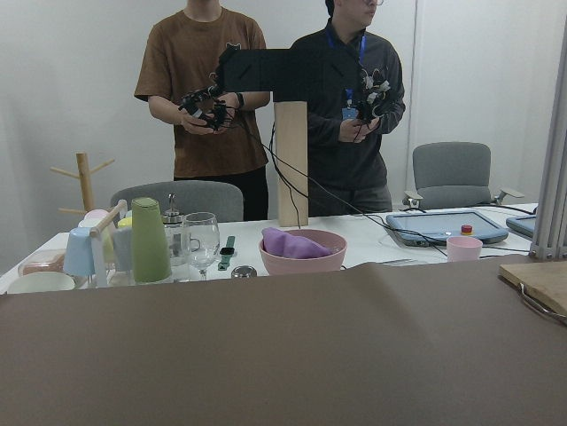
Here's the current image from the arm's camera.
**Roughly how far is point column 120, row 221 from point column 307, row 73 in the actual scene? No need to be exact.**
Roughly 0.7 m in a straight line.

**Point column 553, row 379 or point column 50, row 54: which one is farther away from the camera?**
Point column 50, row 54 is the more distant one.

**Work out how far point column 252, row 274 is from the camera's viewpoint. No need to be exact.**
Looks like 0.9 m.

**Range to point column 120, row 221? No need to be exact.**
Depth: 0.9 m.

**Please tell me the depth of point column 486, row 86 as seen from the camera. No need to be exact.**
Around 2.7 m.

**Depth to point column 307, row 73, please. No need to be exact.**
Its depth is about 1.2 m.

